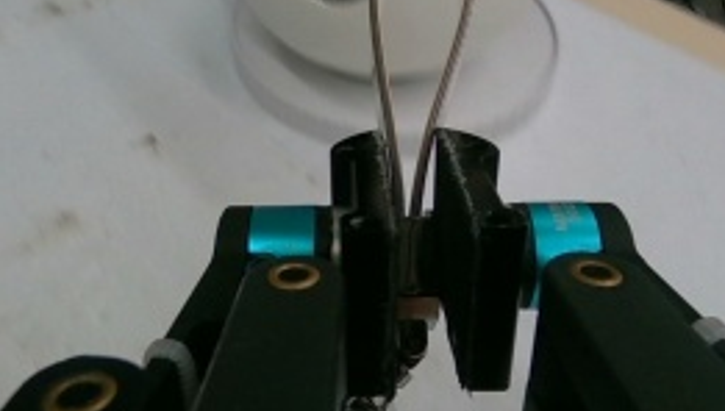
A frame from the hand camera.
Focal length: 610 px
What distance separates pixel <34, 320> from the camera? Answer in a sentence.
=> Pixel <34, 320> appears at a camera distance of 20.9 cm.
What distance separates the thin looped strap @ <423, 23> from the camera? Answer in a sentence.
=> The thin looped strap @ <423, 23> appears at a camera distance of 23.4 cm.
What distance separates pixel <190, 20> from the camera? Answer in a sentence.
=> Pixel <190, 20> appears at a camera distance of 32.2 cm.
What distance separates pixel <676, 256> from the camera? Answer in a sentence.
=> Pixel <676, 256> appears at a camera distance of 24.3 cm.
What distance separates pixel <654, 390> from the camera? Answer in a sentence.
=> Pixel <654, 390> appears at a camera distance of 5.7 cm.
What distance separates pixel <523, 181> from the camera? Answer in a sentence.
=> Pixel <523, 181> appears at a camera distance of 26.4 cm.
